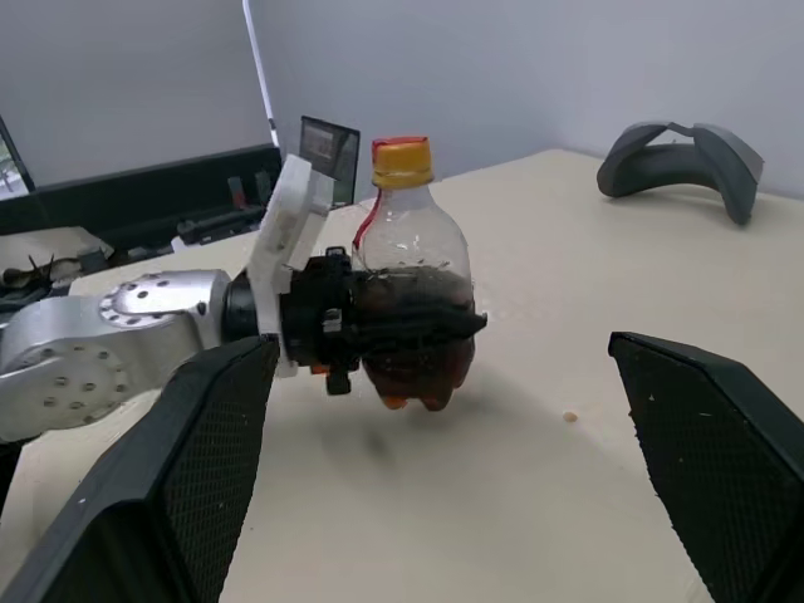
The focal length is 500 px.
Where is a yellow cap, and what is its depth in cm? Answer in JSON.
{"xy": [403, 163], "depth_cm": 25.5}
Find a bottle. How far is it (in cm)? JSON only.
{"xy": [408, 241], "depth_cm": 27.0}
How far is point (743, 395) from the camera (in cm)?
6.8
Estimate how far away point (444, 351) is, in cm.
28.2
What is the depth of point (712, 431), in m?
0.070
